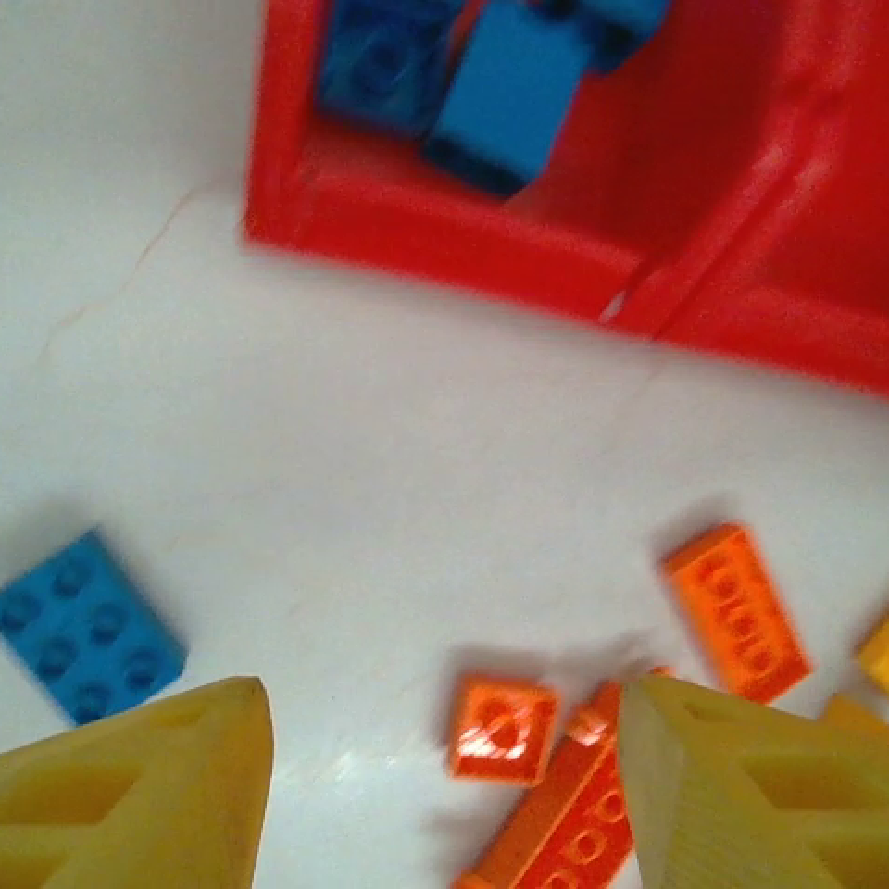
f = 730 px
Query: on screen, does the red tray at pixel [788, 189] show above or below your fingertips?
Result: above
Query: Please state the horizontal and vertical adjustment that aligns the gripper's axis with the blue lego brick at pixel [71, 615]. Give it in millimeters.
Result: left by 99mm, down by 54mm
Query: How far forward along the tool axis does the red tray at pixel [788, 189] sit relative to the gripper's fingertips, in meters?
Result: 0.11m
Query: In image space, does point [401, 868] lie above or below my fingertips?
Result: below
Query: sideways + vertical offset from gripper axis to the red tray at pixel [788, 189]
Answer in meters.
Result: right by 0.08m, up by 0.05m
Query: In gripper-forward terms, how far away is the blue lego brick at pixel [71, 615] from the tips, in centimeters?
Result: 9cm
